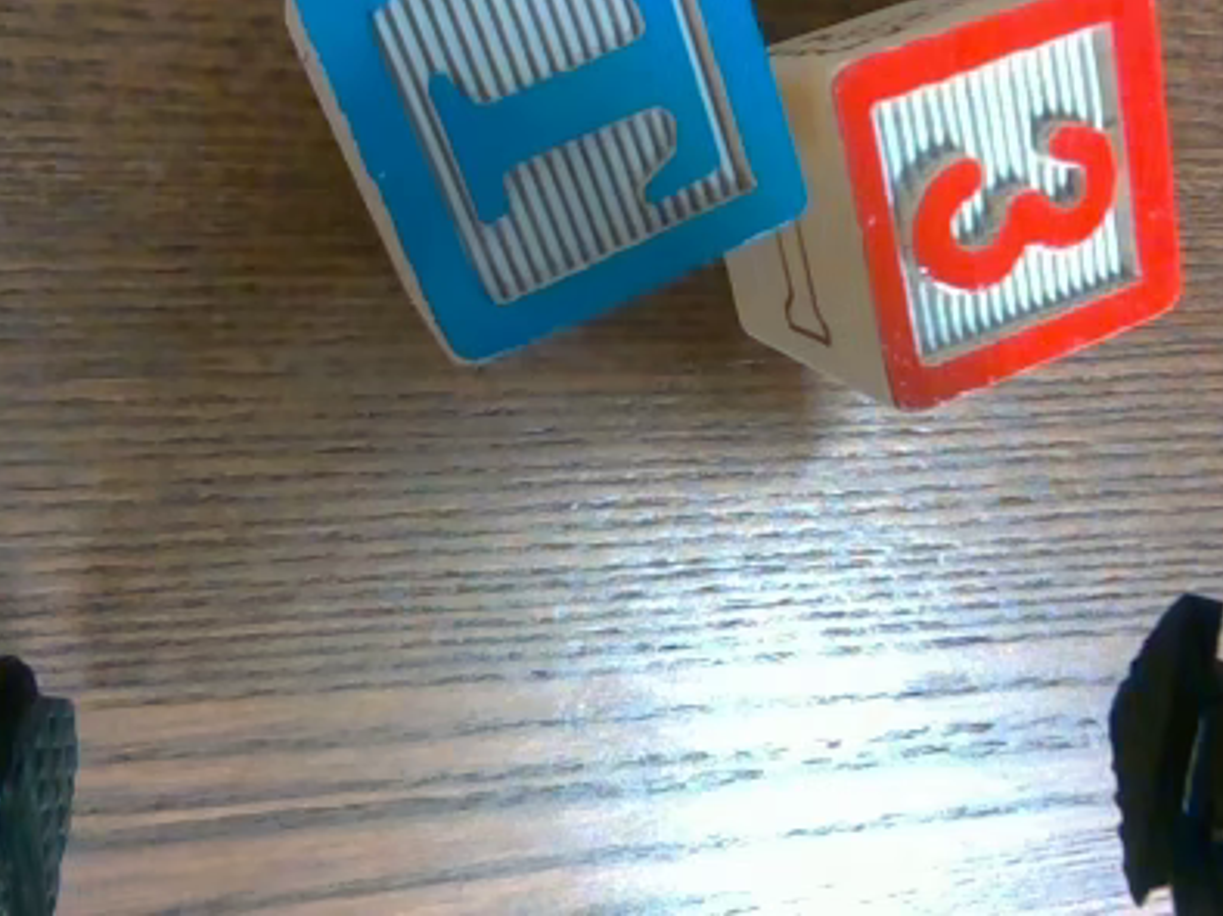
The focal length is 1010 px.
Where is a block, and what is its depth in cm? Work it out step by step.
Pixel: (529, 32)
Edges: (354, 178), (754, 16)
Size in the image = √((754 − 354)² + (178 − 16)²) = 432 px
Real size ≈ 3.1 cm
Depth = focal length × real size / size in the image = 1010 × 3.1 / 432 = 7.2 cm
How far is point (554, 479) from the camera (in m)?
0.113
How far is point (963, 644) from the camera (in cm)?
13.4
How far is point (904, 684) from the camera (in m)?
0.133
